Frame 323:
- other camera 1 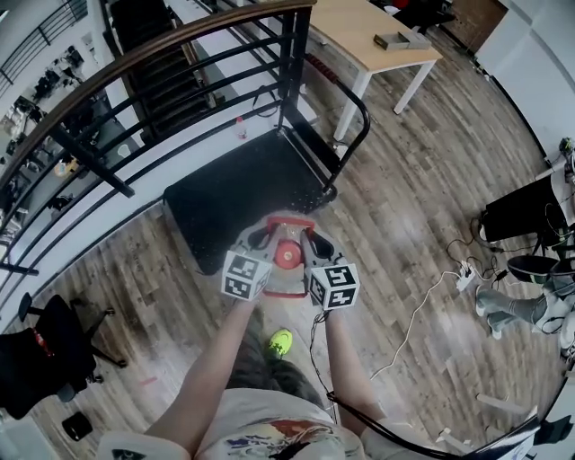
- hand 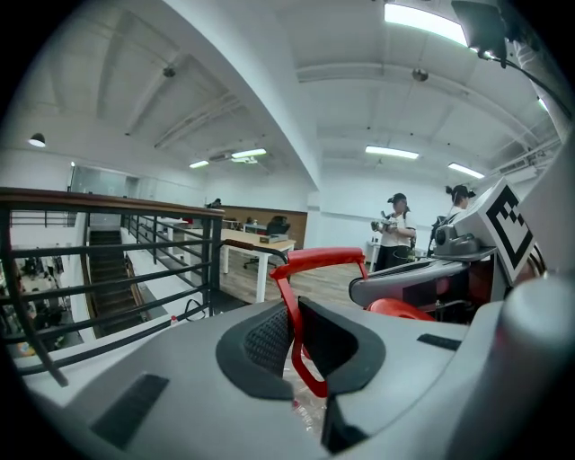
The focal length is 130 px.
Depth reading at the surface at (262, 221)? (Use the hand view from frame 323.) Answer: Approximately 16.6 ft.
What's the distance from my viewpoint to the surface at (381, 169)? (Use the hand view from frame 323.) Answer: Somewhere near 11.5 ft.
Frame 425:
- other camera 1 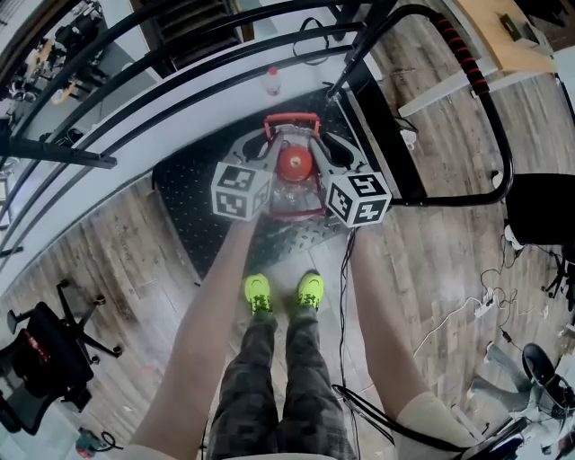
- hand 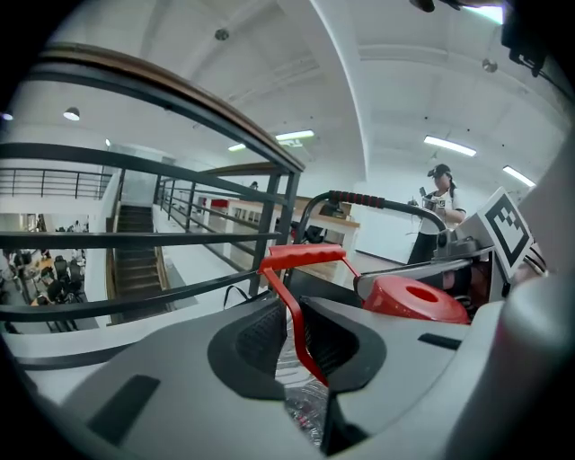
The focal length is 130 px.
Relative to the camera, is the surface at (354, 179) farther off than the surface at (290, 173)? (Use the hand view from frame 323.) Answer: No
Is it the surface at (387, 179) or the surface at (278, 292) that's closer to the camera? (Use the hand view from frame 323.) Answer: The surface at (278, 292).
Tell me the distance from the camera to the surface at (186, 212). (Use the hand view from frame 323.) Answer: Somewhere near 2.3 ft.
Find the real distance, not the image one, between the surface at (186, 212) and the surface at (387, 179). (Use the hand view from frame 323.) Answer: My estimate is 15.4 ft.
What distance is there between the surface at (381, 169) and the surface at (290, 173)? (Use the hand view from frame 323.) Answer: The distance is about 9.8 ft.
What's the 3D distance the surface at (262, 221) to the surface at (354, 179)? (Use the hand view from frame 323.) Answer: roughly 11.6 ft
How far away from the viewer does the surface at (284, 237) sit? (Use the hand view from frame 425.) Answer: Looks like 2.4 ft.
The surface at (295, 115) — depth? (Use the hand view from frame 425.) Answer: The camera is 9.9 ft from the surface at (295, 115).
